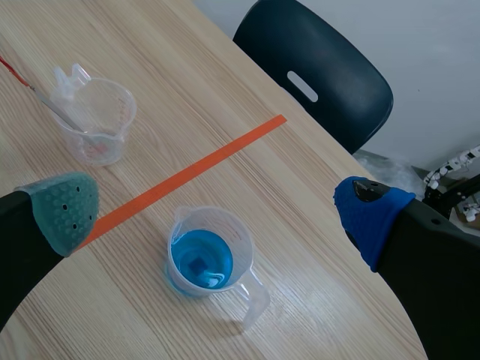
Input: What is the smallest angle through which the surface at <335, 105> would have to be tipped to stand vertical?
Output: ~14 deg
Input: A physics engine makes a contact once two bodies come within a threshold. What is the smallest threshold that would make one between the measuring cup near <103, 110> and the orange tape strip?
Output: ~0.050 metres
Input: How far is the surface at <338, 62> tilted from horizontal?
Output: ~51 deg
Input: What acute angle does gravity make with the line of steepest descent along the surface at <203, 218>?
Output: ~8 deg
